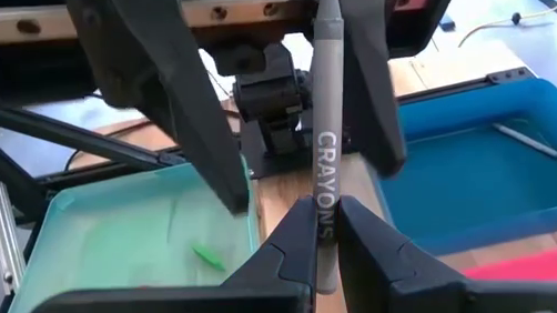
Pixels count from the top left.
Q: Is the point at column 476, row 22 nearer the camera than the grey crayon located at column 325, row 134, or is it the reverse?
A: the grey crayon located at column 325, row 134
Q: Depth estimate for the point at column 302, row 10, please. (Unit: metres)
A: 0.142 m
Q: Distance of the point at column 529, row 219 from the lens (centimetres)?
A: 35.2 cm
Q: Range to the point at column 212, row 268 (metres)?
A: 0.435 m
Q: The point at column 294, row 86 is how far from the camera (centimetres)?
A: 42.1 cm
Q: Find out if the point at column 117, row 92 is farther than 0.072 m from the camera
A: yes
